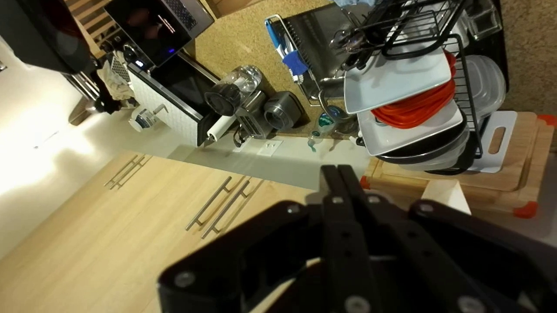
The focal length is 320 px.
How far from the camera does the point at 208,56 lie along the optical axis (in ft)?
5.643

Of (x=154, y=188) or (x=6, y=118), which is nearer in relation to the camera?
(x=154, y=188)

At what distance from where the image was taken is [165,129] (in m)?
2.654

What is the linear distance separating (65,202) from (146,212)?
2.362 feet

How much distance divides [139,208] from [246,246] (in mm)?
1189

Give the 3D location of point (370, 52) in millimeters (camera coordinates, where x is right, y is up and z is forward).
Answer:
(196, 229, 694)

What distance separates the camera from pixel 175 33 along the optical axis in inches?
65.19

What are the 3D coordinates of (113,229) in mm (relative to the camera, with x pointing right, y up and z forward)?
(-597, -258, 1142)

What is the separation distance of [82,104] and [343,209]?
5.089 m

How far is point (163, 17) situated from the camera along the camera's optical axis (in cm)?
159.6

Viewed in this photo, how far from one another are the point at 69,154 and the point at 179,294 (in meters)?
4.075

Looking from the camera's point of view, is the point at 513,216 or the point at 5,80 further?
the point at 5,80

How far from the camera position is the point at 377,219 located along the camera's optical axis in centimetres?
11.4

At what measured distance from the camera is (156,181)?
1.250 m

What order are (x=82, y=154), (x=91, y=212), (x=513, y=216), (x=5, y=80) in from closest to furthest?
(x=513, y=216) → (x=91, y=212) → (x=82, y=154) → (x=5, y=80)

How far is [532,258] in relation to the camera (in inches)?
3.68

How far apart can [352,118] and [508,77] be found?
568mm

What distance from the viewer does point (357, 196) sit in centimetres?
13.6

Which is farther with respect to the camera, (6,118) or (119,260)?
(6,118)

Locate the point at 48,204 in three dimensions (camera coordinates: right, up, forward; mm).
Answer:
(-1971, -398, 2713)

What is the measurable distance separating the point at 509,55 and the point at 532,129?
22.0 cm

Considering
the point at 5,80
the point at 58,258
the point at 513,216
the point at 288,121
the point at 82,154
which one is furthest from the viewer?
the point at 5,80

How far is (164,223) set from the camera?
1017 mm
